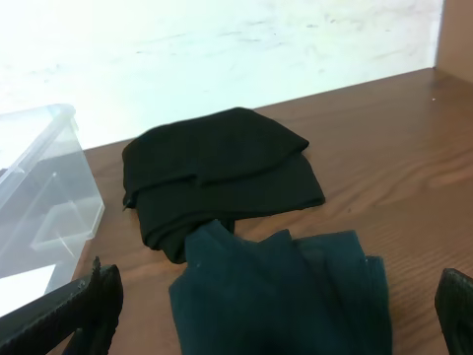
Input: How much more must the gripper move forward for its fingers to be level with the teal cloth at 281,286?
Output: Approx. 11.4 cm
Input: how far is the teal cloth at 281,286 off the gripper centerline, left or right?
Output: Right by 0.2 cm
